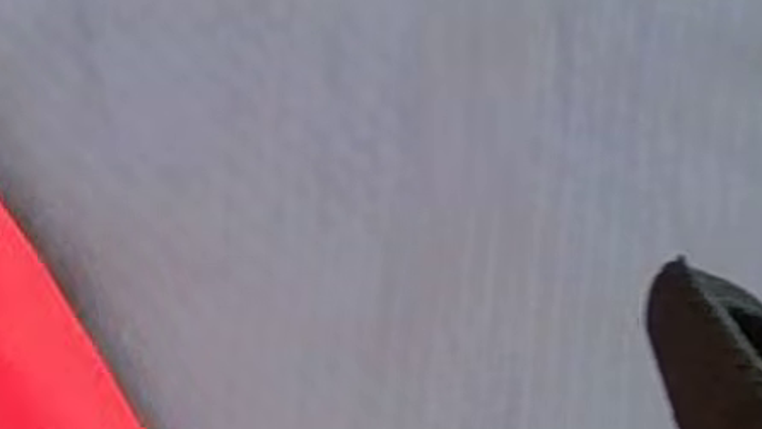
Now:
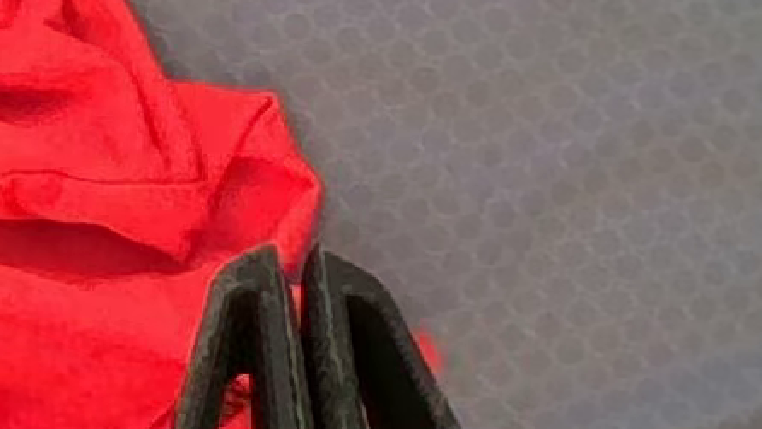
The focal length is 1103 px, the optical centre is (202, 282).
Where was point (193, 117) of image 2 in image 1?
out of view
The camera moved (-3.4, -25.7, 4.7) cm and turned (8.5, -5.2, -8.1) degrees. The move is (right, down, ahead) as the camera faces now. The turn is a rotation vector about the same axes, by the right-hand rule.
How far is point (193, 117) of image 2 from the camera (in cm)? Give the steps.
Match in image 1: out of view, so can't triangulate
Depth ≈ 25.9 cm
